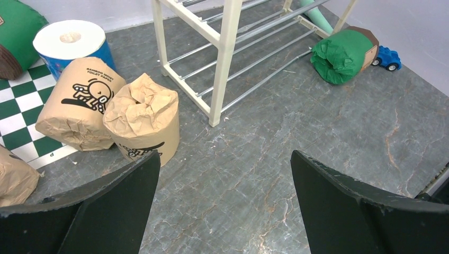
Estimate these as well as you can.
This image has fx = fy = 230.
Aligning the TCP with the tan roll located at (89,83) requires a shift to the left.
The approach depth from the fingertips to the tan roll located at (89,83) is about 20 centimetres.
